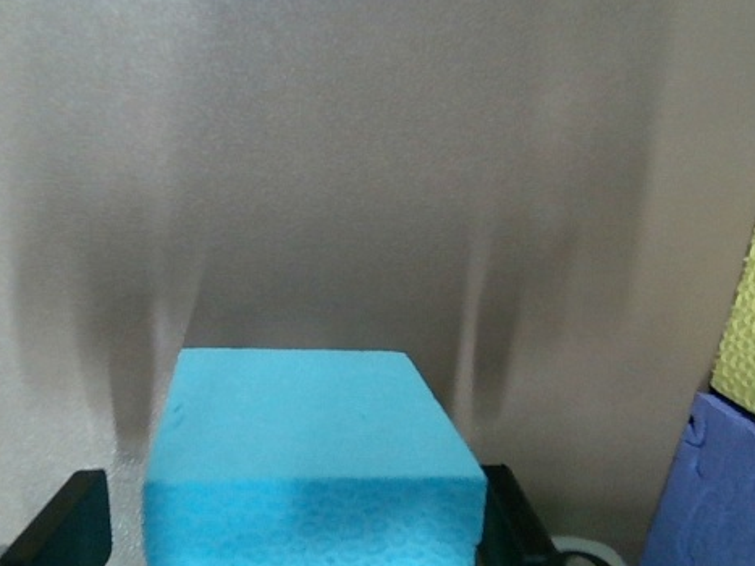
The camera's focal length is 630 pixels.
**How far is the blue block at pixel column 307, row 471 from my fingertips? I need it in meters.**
About 0.060 meters straight-line.

